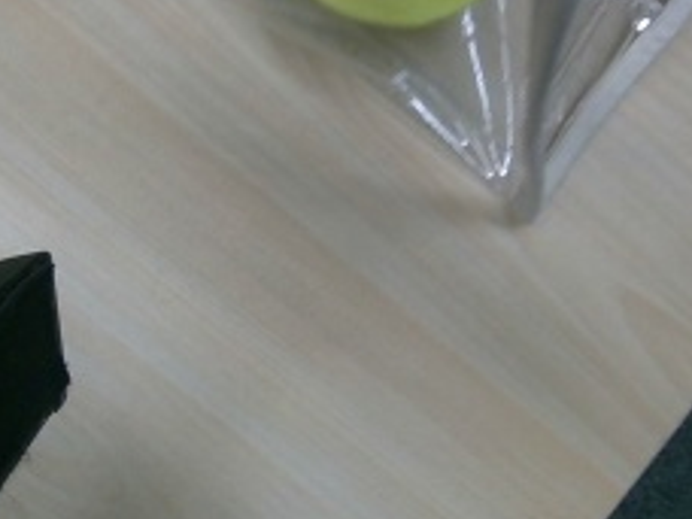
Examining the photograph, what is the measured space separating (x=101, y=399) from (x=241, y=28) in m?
0.156

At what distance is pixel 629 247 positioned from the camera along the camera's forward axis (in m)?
0.284

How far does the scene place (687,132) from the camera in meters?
0.285

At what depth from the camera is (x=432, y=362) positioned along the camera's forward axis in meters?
0.276

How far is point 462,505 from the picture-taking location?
0.281 metres

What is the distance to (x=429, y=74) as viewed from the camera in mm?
267

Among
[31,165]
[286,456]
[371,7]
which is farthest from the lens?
[286,456]

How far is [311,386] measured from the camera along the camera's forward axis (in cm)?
26.9

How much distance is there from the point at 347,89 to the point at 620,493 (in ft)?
0.679

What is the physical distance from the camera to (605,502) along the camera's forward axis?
29.0 cm

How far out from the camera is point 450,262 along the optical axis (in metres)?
0.274

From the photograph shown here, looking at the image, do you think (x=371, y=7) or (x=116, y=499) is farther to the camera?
(x=116, y=499)

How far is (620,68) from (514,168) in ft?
0.197

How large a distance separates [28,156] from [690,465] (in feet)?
3.546

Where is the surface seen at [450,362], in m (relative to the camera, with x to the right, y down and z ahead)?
(0.043, 0.042, 0.277)

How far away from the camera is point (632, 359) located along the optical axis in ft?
0.944

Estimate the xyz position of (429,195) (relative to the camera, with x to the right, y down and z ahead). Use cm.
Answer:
(3.4, -2.6, 27.1)

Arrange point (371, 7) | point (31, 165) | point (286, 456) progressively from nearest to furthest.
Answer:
point (371, 7) → point (31, 165) → point (286, 456)

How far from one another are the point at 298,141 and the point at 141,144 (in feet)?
0.203

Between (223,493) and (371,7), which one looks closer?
(371,7)

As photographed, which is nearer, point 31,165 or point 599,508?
point 31,165

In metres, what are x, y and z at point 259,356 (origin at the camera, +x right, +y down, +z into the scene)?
(-0.035, 0.039, 0.266)

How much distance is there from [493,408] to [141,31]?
208 millimetres
